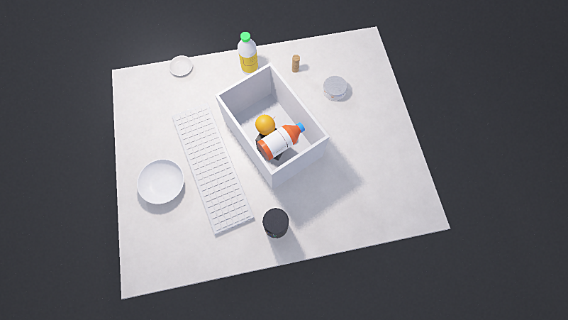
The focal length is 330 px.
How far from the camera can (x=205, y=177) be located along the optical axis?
1065 millimetres

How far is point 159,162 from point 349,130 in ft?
2.087

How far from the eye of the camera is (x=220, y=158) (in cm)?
108.3

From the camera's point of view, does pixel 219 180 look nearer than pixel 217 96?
No

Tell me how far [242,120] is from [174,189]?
321mm

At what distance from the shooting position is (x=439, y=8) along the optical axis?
213.0cm

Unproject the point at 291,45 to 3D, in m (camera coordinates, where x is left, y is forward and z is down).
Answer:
(-0.029, 1.249, -0.432)

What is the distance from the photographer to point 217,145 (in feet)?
3.600

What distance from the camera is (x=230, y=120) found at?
1.012 meters

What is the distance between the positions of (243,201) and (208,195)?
0.111 metres

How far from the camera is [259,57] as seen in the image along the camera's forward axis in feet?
4.036

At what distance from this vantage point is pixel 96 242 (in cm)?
163.6

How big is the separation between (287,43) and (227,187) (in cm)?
59.3

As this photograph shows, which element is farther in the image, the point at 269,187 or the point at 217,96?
the point at 269,187

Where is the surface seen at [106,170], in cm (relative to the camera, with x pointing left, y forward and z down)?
(94.0, 175.4, 5.6)

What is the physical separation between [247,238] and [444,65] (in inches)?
65.09

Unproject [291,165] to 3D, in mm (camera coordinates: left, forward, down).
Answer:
(-22, 960, 16)

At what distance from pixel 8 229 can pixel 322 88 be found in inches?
66.21

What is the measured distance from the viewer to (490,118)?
6.173 feet

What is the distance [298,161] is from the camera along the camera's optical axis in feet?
3.163
